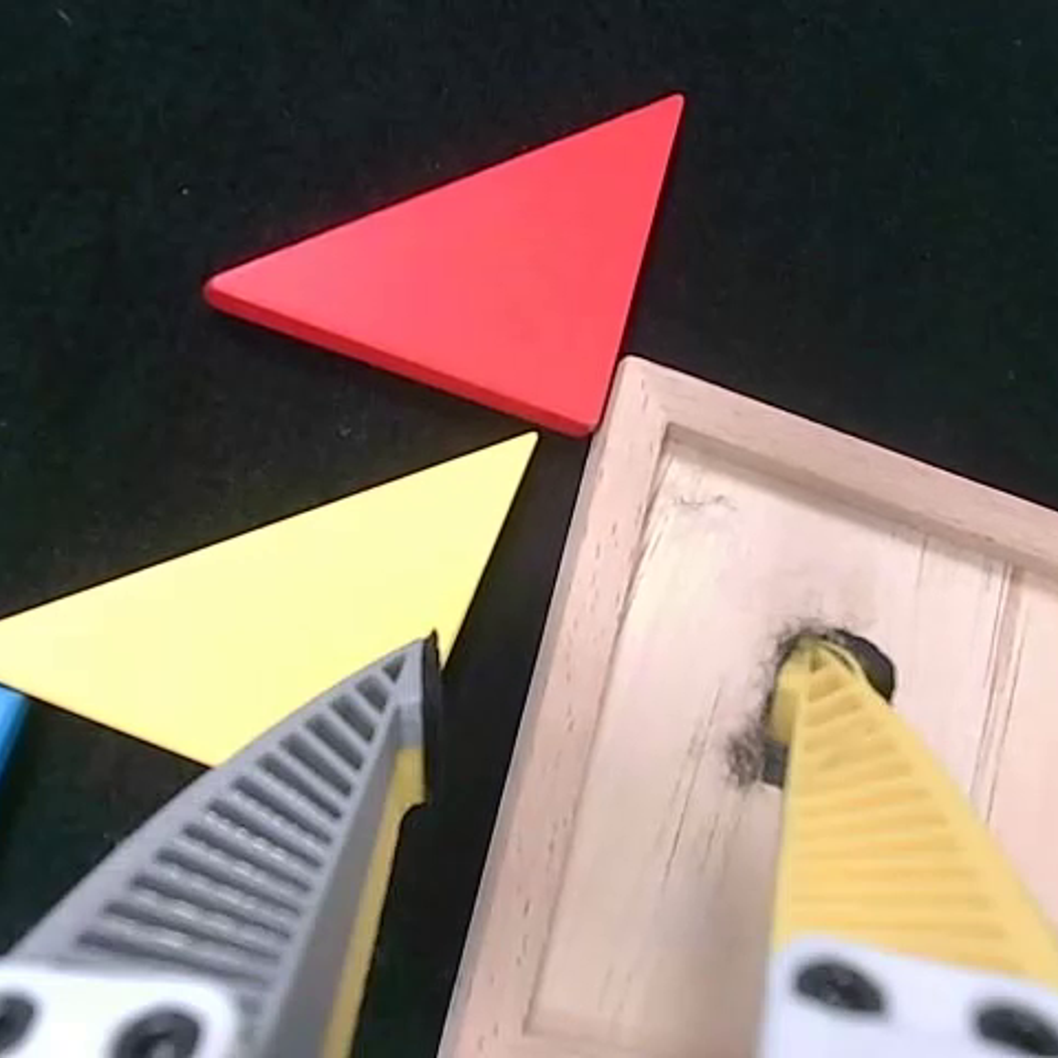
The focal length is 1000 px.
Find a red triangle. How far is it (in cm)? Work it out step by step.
Position in the image: (481, 287)
Edges: (440, 188), (531, 420)
Apparent span = √((531 − 440)² + (420 − 188)²) = 249 px
True span ≈ 4.1 cm
Depth = focal length × true span ÷ apparent span = 1000 × 4.1 ÷ 249 = 16.5 cm
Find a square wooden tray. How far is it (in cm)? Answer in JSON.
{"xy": [737, 523], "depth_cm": 17.4}
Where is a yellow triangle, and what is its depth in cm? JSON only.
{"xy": [192, 651], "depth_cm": 14.7}
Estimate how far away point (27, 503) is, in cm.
15.2
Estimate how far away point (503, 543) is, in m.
0.167
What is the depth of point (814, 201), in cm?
19.1
